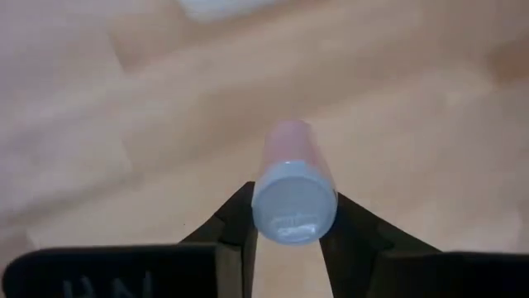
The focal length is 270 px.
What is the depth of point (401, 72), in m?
0.272
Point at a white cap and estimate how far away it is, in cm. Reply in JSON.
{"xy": [294, 203], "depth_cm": 8.1}
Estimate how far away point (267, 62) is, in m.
0.247
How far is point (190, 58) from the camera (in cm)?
23.5
